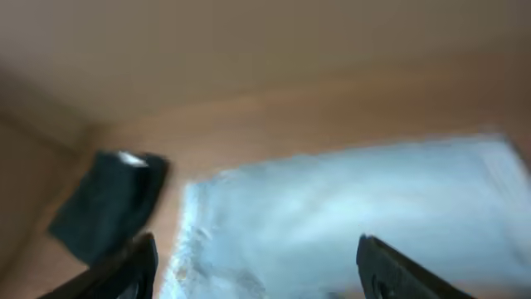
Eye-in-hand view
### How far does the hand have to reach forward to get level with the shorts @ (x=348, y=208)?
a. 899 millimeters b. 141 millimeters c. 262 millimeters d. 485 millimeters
c

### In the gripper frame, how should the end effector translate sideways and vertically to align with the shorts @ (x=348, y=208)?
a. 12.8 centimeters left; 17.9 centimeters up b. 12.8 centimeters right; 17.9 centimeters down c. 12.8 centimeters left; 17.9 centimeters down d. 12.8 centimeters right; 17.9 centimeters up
b

